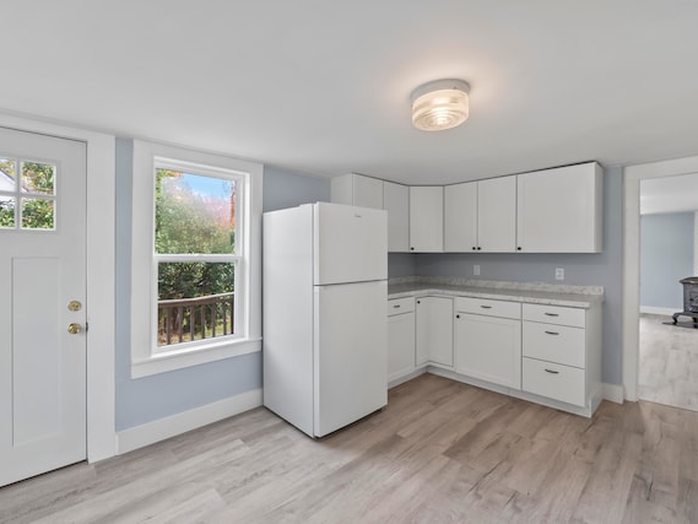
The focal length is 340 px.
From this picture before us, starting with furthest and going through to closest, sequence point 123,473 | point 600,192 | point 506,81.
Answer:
point 600,192, point 123,473, point 506,81

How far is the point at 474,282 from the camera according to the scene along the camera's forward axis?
4.12 metres

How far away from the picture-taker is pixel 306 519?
1694 mm

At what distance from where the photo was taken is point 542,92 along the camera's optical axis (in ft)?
5.68

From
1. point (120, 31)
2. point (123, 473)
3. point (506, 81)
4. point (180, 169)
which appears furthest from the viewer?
point (180, 169)

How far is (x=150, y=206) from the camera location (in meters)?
2.34

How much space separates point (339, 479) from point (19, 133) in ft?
9.07

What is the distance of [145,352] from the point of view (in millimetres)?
2314

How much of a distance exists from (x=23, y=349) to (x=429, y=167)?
128 inches

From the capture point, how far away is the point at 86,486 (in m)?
1.87

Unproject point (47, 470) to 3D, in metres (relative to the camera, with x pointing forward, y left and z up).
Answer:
(1.97, 1.84, -1.27)

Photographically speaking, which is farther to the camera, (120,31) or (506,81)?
(506,81)

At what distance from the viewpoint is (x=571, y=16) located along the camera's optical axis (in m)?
1.20

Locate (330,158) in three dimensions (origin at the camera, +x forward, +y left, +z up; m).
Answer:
(2.83, 0.16, 0.86)

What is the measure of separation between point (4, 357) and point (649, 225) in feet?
32.5

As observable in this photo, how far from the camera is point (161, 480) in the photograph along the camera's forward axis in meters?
1.95

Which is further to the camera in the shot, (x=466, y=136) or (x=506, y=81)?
(x=466, y=136)

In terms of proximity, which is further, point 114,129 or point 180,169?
point 180,169

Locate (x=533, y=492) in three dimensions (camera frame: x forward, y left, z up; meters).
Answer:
(1.94, -1.01, -1.28)

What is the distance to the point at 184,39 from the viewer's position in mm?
1250

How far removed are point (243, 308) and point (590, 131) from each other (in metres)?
2.83

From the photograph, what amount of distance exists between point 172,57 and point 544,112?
192 centimetres

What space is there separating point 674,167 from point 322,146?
9.57 feet
